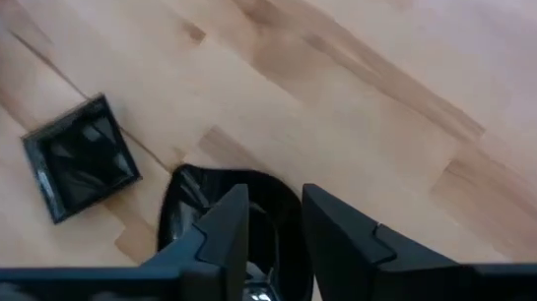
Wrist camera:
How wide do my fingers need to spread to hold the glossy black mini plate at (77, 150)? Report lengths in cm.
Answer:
Best guess: 6.0 cm.
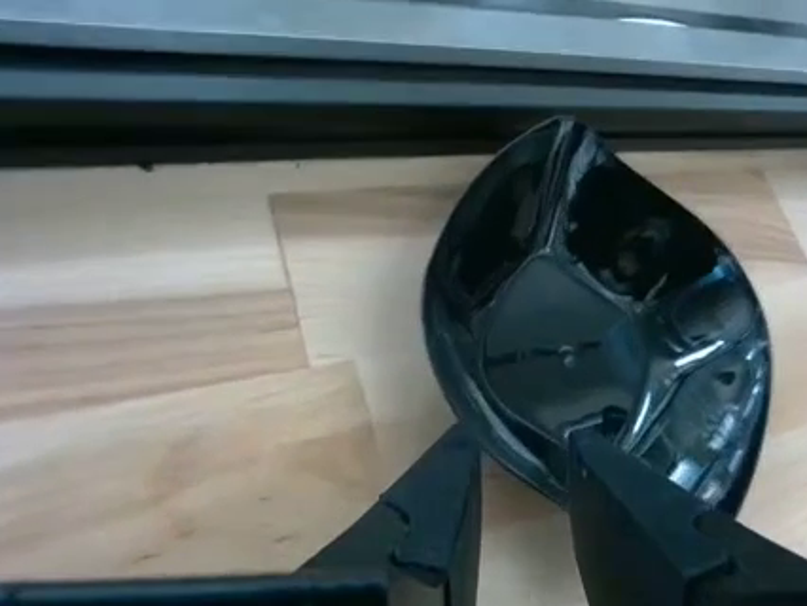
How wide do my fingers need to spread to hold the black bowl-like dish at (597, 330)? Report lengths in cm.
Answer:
Best guess: 8.6 cm.
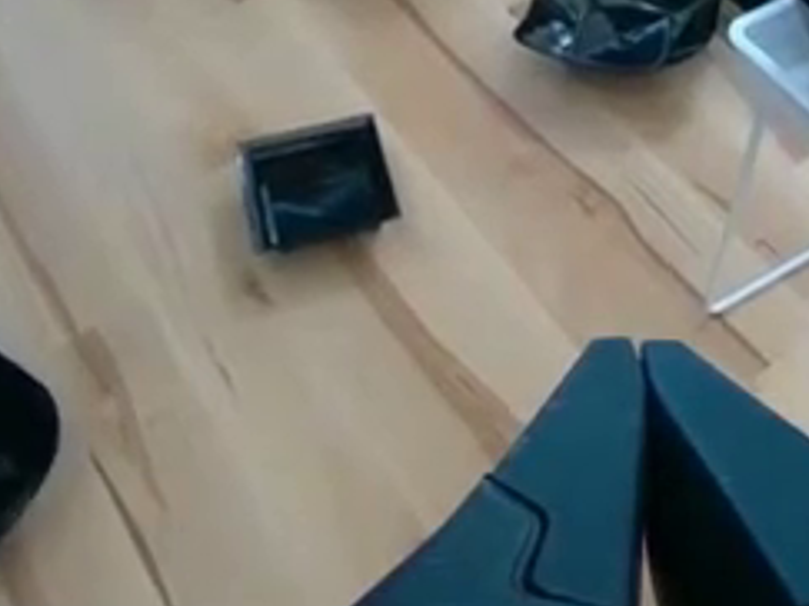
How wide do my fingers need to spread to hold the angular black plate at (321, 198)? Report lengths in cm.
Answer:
Best guess: 6.2 cm.
